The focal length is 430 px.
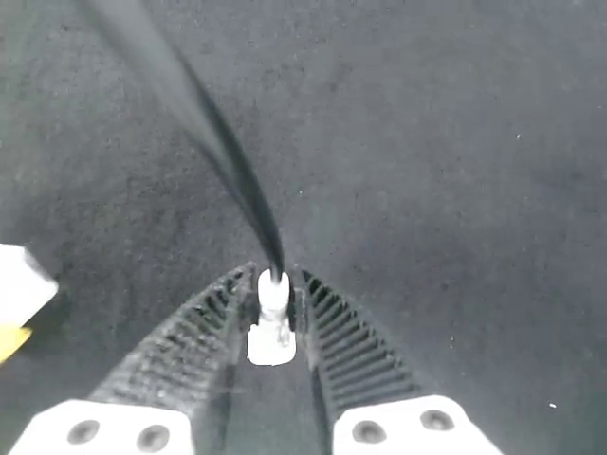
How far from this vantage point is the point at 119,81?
217 millimetres

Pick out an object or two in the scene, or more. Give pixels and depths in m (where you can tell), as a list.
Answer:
- black cord (223, 166)
- small white plug (272, 336): 0.131 m

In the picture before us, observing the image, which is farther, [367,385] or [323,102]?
[323,102]

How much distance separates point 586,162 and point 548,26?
0.074 meters

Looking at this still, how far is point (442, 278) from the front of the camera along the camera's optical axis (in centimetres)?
20.3

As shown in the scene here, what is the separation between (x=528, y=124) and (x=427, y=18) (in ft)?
0.244

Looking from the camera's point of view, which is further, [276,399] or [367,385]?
[276,399]

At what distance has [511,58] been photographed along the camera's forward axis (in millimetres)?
219

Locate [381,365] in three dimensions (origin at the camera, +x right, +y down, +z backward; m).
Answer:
(0.017, 0.030, -0.090)

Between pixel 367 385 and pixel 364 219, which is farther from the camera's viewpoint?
pixel 364 219

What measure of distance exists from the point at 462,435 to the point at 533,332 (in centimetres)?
14.9

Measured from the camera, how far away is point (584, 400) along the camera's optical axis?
0.194 metres

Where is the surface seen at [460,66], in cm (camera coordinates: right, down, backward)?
(8.2, -7.8, -21.9)

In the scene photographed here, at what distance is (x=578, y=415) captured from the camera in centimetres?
19.3

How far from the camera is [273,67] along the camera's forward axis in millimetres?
218

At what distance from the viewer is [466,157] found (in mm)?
212

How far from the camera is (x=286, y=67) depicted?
0.218 m

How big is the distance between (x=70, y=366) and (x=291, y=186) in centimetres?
13.0
